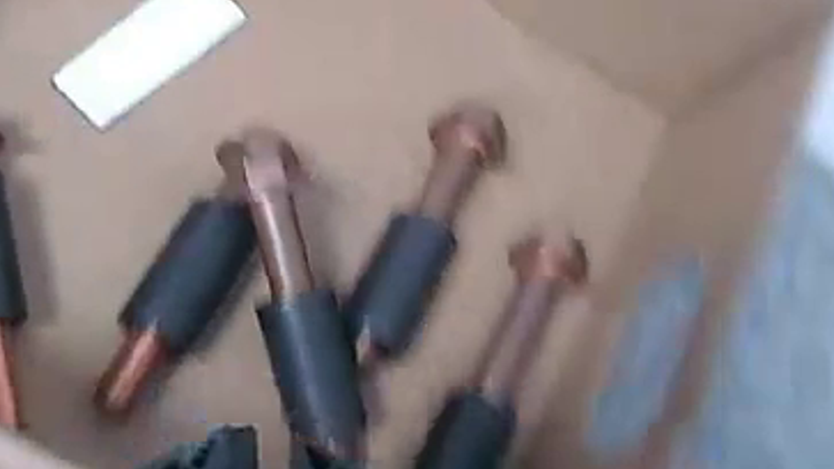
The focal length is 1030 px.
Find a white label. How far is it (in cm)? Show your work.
Pixel: (187, 17)
Endpoints: (124, 16), (172, 78)
Size in pixels = √((172 - 124)² + (78 - 16)²) = 78 px
True size ≈ 1.9 cm
Distance = focal length × true size / size in pixels = 1030 × 1.9 / 78 = 25.1 cm
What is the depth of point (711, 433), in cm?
26.7
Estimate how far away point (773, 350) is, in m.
0.28
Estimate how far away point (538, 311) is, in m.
0.26
